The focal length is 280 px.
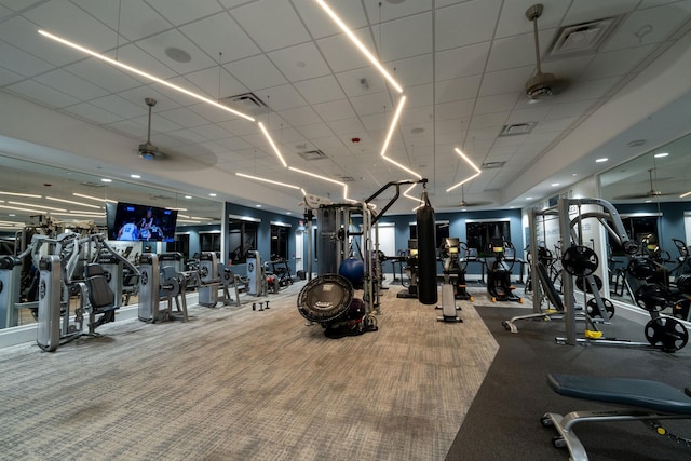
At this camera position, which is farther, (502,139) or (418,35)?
(502,139)

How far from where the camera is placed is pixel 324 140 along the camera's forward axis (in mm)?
5715

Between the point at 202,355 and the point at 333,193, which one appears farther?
the point at 333,193

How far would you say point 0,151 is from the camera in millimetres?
4309

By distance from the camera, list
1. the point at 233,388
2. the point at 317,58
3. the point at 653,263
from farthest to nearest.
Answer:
1. the point at 653,263
2. the point at 317,58
3. the point at 233,388

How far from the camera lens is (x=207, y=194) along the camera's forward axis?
25.8ft

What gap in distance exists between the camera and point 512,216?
1160cm

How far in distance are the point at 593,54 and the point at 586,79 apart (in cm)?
58

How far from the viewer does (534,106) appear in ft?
14.6

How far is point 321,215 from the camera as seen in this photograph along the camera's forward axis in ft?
20.6

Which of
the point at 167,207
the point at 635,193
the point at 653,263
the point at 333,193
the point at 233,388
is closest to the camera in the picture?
the point at 233,388

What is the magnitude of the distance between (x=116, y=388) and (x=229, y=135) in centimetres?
428

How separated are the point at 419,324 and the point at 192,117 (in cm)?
518

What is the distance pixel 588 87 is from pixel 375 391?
4.88m

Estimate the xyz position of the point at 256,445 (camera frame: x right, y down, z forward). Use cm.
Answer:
(-60, 144, 188)

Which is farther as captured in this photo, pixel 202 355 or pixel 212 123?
pixel 212 123

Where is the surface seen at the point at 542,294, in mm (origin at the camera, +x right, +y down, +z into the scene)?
(3563, 1152, 5094)

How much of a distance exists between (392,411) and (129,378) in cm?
270

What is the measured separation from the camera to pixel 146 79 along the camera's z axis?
3.65 meters

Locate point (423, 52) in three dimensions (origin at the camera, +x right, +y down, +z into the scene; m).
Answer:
(0.88, -2.01, 3.18)

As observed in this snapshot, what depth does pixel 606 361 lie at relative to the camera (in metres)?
3.22

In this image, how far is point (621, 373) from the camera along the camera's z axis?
2.90 metres

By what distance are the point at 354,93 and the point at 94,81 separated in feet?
11.3
